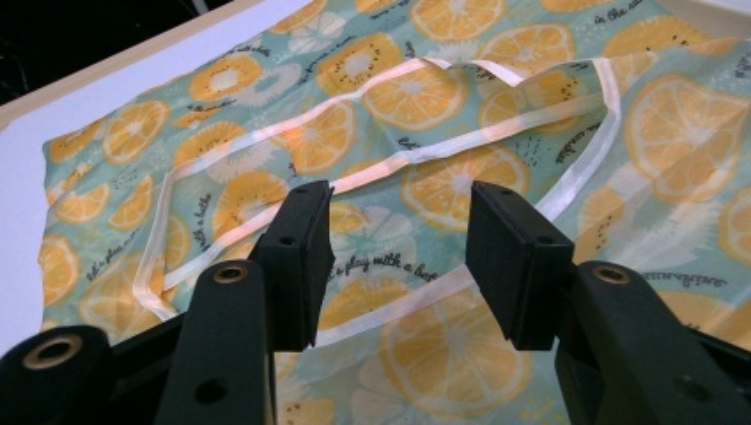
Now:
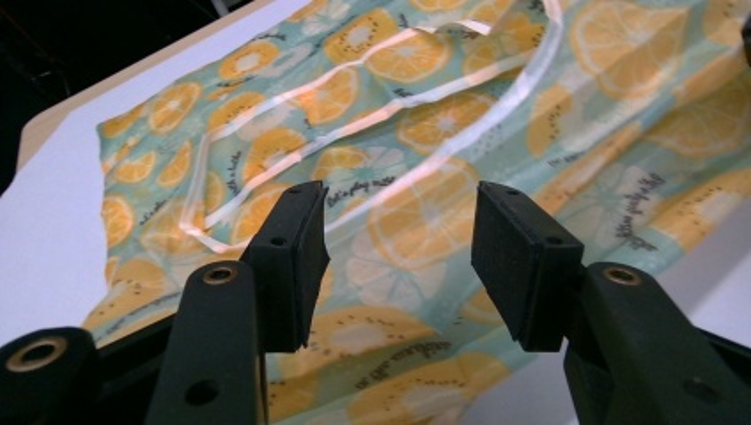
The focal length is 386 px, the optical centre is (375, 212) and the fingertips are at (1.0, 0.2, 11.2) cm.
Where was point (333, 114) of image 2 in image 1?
[324, 161]
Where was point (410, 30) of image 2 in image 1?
[417, 61]
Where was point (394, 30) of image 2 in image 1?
[398, 60]
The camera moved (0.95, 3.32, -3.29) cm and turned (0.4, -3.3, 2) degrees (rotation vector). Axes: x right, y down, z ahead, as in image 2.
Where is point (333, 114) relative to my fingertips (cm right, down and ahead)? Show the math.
Match in image 1: (324, 161)
Lens distortion: small
Corrected for the turn = (324, 161) rotated by (-0.4, 3.3, -2) degrees = (345, 165)
Shift in y = 165 - 114 = 51 px
Pixels from centre = 165 - 212 = -47 px
Depth = (focal length * move down - pixels from centre * move ahead) / shift = (386 * 3.32 - (-47) * (-3.29)) / 51 = (1281.52 - 154.63) / 51 = 1126.89 / 51 = 22.1 cm
Right of the camera = (x - centre x) * depth / focal length = (333 - 375) * 22.1 / 386 = -2.4 cm
Down from the camera = (y - centre y) * depth / focal length = (114 - 212) * 22.1 / 386 = -5.6 cm
From the fingertips = (right, down, depth) - fingertips = (-2.4, -5.6, 22.1) - (1.0, 0.2, 11.2) = (-3.4, -5.8, 10.9) cm
Would the fingertips close on that exact spot? no
